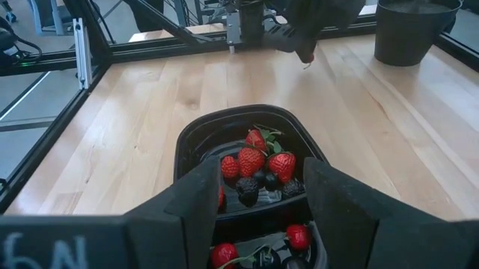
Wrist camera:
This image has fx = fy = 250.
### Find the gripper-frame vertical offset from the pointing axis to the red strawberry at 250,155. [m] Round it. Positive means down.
0.07

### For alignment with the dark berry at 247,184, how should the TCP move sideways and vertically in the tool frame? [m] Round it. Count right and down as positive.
0.00, 0.09

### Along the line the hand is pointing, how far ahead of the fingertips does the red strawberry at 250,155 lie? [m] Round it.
0.17

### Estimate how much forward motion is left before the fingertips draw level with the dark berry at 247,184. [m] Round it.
0.14

